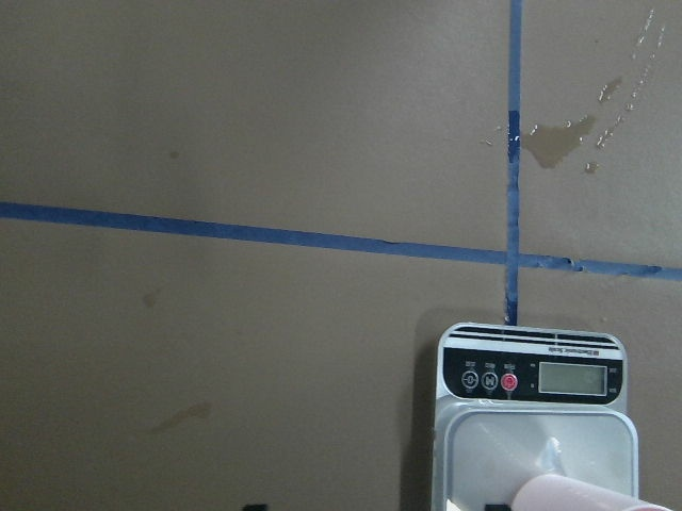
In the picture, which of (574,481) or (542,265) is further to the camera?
(542,265)

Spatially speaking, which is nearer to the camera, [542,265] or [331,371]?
[331,371]

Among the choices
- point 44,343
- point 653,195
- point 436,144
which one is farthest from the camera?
point 653,195

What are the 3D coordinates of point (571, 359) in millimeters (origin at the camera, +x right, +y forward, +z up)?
(166, 358, -73)

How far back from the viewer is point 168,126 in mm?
336

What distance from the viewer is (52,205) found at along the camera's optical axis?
0.318 metres

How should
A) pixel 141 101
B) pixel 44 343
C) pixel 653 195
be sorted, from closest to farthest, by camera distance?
pixel 44 343, pixel 141 101, pixel 653 195

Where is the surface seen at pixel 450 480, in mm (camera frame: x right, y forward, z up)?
(70, 319, -143)

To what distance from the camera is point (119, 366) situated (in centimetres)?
31.9

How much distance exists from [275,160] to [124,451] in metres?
0.216

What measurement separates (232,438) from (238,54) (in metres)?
0.264

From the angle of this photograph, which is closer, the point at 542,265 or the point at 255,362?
the point at 255,362

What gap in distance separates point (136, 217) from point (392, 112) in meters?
0.196

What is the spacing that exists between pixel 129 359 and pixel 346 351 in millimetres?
143

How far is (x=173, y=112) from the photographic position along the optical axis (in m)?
0.338

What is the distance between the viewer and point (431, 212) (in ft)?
1.208

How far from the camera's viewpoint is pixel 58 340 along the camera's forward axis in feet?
1.027

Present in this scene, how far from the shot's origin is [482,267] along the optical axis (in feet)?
1.221

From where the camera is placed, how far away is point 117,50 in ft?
1.094

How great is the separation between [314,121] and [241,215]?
0.086 meters

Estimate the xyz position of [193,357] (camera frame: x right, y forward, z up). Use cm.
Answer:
(-9.8, 32.8, -6.5)

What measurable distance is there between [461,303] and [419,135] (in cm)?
12.9

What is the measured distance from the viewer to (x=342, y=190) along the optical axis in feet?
1.169
